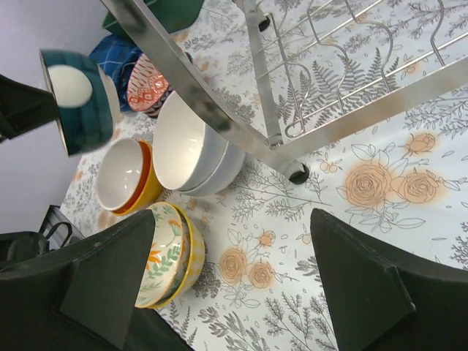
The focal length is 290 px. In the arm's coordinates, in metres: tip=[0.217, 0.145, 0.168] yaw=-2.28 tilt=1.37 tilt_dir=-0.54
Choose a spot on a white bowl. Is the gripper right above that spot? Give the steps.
White bowl: at (119, 173)
Where the gripper would land: (343, 255)
Offset right in the image ≈ -0.337 m
Offset up in the image ≈ 0.164 m
Image right, in the arm's axes = (cos(yaw), sin(yaw)) = (cos(-2.28), sin(-2.28)) = (-0.651, -0.759)
Image up, in the arm's axes = (-sin(yaw), cos(yaw)) = (0.759, -0.651)
Move = offset right × image right + offset up × image up = -0.337 × (-0.651, -0.759) + 0.164 × (0.759, -0.651) = (0.344, 0.149) m
New position = tip + move = (0.217, 0.145) + (0.344, 0.149) = (0.561, 0.294) m
Distance to move = √(0.344² + 0.149²) = 0.375 m
Lined up (within 0.02 m)? 0.375 ≥ 0.02, so no
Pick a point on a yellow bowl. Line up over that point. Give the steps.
Yellow bowl: at (197, 244)
Where the gripper would land: (343, 255)
Offset right in the image ≈ -0.147 m
Offset up in the image ≈ 0.023 m
Image right, in the arm's axes = (cos(yaw), sin(yaw)) = (cos(-2.28), sin(-2.28)) = (-0.651, -0.759)
Image up, in the arm's axes = (-sin(yaw), cos(yaw)) = (0.759, -0.651)
Move = offset right × image right + offset up × image up = -0.147 × (-0.651, -0.759) + 0.023 × (0.759, -0.651) = (0.113, 0.097) m
New position = tip + move = (0.217, 0.145) + (0.113, 0.097) = (0.330, 0.242) m
Distance to move = √(0.113² + 0.097²) = 0.149 m
Lined up before the move (within 0.02 m)? 0.149 ≥ 0.02, so no
